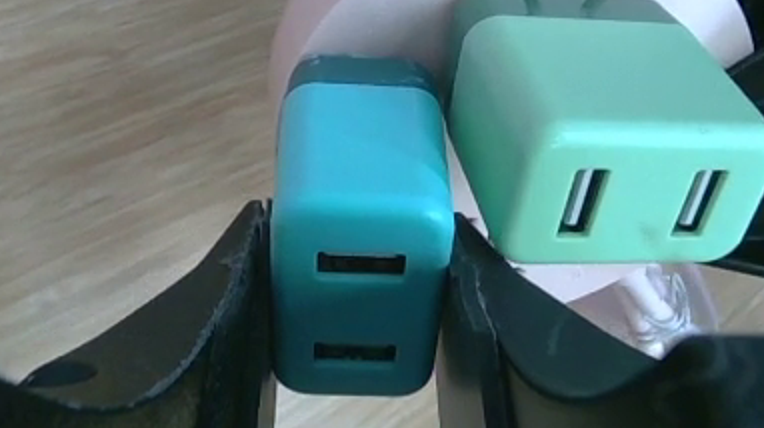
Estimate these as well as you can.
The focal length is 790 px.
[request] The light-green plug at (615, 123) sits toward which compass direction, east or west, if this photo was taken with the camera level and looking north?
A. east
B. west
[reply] A.
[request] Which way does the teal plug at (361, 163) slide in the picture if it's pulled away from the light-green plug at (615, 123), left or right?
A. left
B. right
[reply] A.
